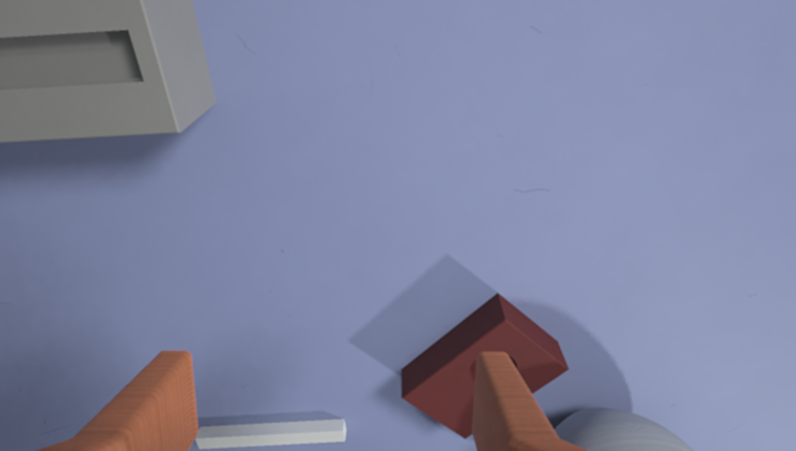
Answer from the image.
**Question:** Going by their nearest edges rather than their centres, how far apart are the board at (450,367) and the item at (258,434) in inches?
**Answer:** 1.8 in

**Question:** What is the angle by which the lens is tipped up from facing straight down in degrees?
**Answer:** 29 deg

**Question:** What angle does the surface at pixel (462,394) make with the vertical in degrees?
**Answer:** 90 deg

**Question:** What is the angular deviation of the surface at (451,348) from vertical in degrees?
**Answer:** 0 deg

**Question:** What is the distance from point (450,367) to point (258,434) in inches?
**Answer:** 4.3 in

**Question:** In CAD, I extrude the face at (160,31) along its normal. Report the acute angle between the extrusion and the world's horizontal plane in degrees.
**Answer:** 0 deg

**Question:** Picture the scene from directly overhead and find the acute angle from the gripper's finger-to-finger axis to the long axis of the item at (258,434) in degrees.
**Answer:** 6 deg

